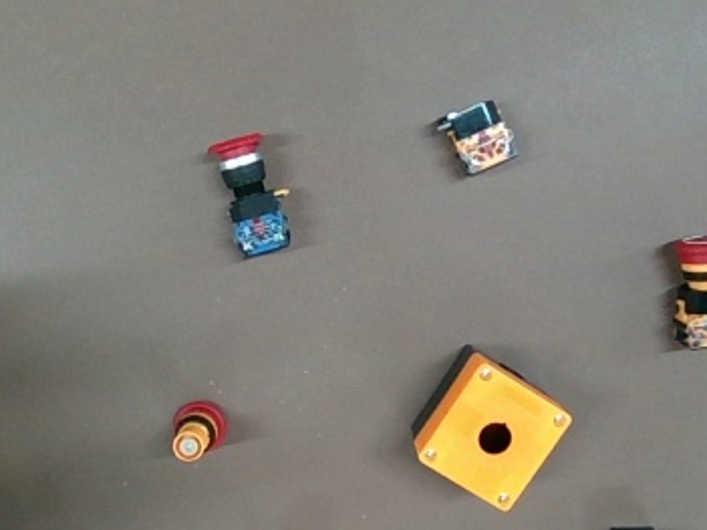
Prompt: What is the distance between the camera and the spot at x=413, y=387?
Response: It's about 55.6 cm away.

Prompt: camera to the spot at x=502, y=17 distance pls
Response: Roughly 53.3 cm from the viewpoint.

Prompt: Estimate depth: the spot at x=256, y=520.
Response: Approximately 56.4 cm.

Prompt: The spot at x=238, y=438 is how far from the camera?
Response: About 55.8 cm.

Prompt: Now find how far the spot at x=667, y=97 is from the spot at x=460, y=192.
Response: They're about 15.4 cm apart.

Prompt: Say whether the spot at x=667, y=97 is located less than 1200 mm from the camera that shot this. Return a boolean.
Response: true

